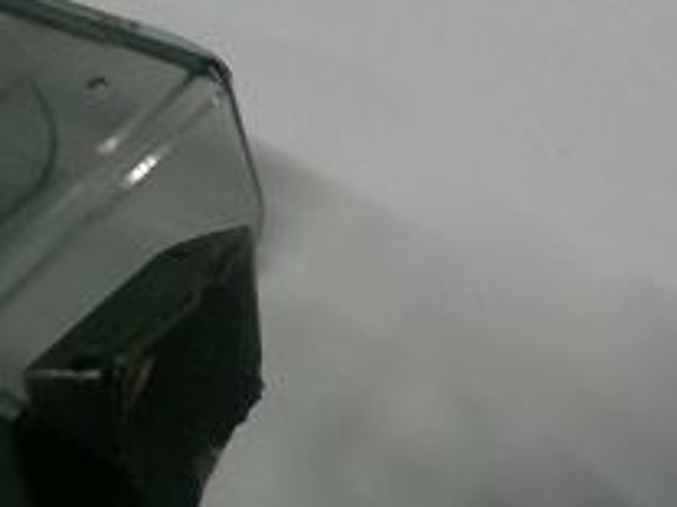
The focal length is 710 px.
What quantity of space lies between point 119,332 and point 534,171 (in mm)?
125

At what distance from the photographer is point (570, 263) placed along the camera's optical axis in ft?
0.509

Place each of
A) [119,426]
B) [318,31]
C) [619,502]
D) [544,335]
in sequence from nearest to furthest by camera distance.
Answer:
[119,426] → [619,502] → [544,335] → [318,31]

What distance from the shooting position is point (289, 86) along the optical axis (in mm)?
205

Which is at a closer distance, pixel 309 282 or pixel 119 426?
pixel 119 426

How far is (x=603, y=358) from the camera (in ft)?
0.459

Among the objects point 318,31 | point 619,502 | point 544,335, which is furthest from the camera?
point 318,31

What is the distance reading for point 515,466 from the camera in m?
0.130

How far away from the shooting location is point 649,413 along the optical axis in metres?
0.131

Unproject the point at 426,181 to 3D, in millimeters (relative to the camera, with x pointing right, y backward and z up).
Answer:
(22, -176, 18)

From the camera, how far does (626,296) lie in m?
0.148

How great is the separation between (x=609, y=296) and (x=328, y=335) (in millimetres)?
61

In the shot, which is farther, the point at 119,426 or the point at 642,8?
the point at 642,8

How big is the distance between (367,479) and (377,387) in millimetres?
19

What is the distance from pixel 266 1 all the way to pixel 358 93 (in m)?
0.056

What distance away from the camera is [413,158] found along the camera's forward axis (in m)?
0.182

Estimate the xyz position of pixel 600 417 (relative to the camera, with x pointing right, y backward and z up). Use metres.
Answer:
(0.051, -0.133, -0.032)

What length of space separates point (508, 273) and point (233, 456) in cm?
6.8

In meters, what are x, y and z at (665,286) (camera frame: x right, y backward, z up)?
(0.072, -0.148, -0.007)

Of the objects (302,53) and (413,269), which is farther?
(302,53)

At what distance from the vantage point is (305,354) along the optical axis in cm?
15.1

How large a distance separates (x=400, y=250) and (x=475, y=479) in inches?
2.21

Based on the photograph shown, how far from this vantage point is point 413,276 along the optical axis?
0.523ft
